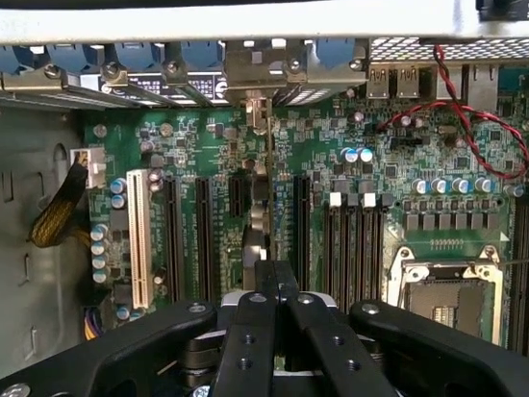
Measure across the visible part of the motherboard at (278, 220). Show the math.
Real size ≈ 27.3 cm
Endpoints: (91, 231), (519, 206)
Size in pixels = sqrt((519 - 91)^2 + (231 - 206)^2) = 429 px
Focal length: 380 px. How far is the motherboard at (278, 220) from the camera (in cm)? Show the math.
Distance = focal length * real size / size in pixels = 380 * 27.3 / 429 = 24.2 cm
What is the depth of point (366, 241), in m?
0.240
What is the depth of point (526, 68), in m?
0.226
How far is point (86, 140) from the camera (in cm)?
23.8
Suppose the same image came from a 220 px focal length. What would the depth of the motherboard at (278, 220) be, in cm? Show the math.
Distance = focal length * real size / size in pixels = 220 * 27.3 / 429 = 14.0 cm
